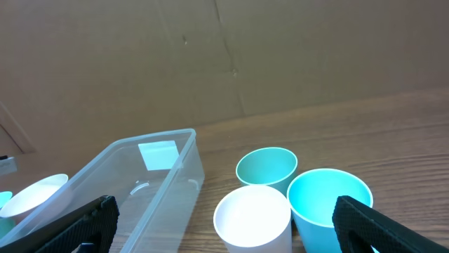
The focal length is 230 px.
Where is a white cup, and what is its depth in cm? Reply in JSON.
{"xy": [253, 211], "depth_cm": 23.6}
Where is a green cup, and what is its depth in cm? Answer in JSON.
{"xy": [267, 167], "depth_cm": 32.7}
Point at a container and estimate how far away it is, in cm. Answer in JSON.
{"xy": [145, 171], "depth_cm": 46.8}
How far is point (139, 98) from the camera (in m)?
0.677
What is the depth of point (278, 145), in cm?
47.3
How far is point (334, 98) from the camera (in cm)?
57.5
